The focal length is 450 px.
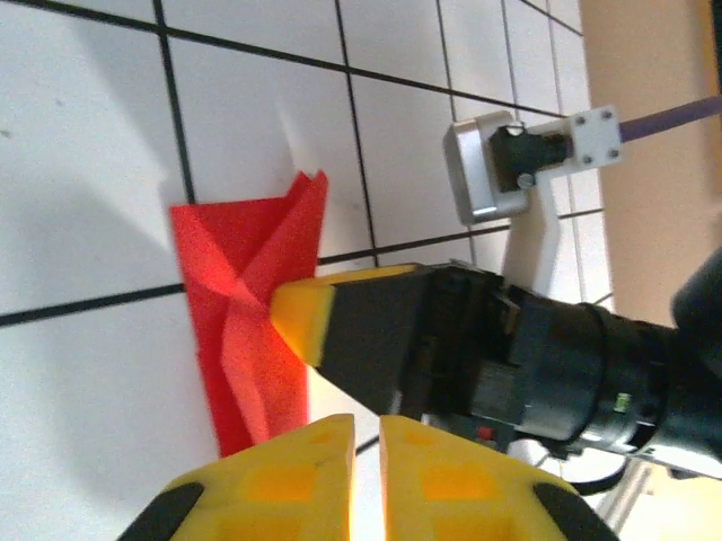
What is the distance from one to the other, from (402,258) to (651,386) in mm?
140

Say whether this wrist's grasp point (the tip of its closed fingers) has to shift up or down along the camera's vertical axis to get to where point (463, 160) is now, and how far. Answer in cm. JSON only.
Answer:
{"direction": "up", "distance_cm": 7.7}

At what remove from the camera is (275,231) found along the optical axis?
0.20 meters

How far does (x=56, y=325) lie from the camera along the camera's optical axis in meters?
0.14

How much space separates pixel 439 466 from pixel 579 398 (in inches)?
4.53

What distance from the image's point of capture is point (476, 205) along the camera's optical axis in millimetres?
173

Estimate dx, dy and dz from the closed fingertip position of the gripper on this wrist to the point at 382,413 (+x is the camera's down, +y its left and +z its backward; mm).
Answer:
(19, -8, -77)

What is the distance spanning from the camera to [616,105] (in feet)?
1.80

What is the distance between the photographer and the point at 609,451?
175 mm

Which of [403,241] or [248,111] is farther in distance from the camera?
[403,241]

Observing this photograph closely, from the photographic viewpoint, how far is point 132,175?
0.16 metres

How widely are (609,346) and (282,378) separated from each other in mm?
134

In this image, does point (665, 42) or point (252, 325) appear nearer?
point (252, 325)

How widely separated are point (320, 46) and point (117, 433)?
19.8cm

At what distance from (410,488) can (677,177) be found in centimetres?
60.6

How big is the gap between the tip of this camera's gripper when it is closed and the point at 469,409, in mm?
62

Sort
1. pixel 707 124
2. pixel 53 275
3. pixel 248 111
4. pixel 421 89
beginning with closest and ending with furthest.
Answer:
pixel 53 275 → pixel 248 111 → pixel 421 89 → pixel 707 124

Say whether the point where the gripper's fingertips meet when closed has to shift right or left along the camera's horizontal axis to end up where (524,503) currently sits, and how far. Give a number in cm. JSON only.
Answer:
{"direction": "right", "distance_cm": 2.1}

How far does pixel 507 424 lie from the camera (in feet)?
0.48

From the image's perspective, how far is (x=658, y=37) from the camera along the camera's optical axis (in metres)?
0.51

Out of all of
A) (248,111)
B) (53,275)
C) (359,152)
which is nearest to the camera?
(53,275)

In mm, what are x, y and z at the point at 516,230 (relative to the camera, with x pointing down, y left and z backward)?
(-17, -63, -179)

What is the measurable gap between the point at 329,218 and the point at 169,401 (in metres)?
0.11

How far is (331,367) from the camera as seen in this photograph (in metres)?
0.17

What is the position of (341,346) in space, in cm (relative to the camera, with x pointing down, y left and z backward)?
(2.8, 0.7, -17.1)

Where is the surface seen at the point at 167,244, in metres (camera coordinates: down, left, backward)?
(-0.011, 0.073, -0.169)

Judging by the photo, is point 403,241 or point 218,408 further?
point 403,241
